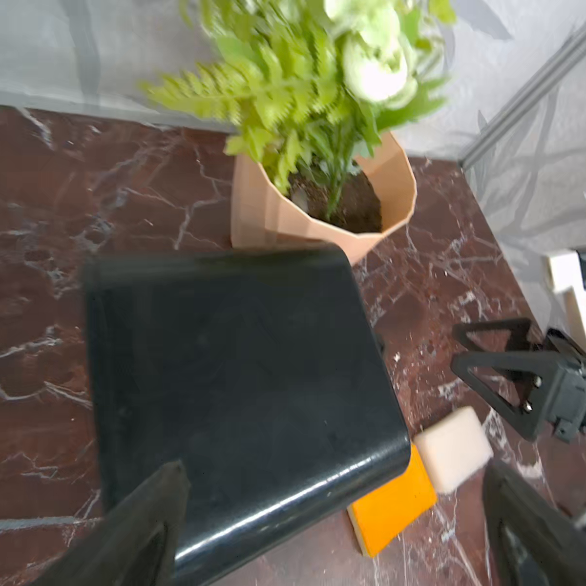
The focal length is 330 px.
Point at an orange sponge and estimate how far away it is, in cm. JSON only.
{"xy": [382, 513], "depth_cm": 37.8}
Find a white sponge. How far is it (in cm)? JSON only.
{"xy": [453, 446], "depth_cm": 45.3}
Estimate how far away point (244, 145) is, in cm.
24.6
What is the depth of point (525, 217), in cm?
78.2
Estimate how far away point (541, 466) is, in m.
0.551
